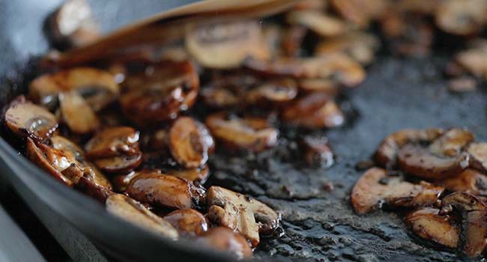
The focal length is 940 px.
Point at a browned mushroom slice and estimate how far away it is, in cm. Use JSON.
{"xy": [390, 192], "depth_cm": 35.9}
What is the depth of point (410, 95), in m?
0.434
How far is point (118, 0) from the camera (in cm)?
44.3
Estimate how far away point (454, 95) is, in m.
0.432
